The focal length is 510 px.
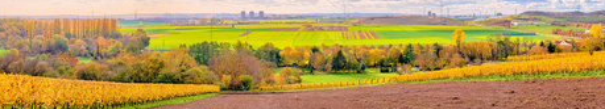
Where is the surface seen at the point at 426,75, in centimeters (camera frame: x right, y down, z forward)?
(1377, 231, 5504)

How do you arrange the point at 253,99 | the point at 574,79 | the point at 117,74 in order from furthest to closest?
1. the point at 117,74
2. the point at 253,99
3. the point at 574,79

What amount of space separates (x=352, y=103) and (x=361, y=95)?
250 inches

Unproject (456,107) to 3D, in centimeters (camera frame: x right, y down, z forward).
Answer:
(594, 201, 1906)

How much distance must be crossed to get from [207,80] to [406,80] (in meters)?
27.2

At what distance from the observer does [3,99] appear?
20.4 metres

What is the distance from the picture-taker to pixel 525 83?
29.9 metres

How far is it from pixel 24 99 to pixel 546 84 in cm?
2482

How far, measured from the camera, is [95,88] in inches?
1190

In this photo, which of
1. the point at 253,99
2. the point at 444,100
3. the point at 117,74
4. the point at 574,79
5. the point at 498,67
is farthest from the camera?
the point at 117,74

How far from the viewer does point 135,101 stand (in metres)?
35.7

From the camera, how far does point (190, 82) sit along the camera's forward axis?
6859cm

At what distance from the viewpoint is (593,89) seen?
2111cm

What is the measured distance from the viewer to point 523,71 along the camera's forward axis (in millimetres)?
40994

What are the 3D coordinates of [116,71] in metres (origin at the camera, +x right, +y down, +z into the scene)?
(-27.27, 2.51, 79.30)

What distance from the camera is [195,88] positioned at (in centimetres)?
5386

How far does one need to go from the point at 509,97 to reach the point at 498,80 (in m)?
16.2

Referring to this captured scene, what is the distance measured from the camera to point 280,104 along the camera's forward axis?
89.0ft

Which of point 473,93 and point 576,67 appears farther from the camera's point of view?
point 576,67

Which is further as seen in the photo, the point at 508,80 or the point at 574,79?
the point at 508,80

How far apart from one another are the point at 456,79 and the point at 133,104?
27.3 metres

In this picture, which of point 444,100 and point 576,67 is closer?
point 444,100

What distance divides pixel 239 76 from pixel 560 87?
49476mm
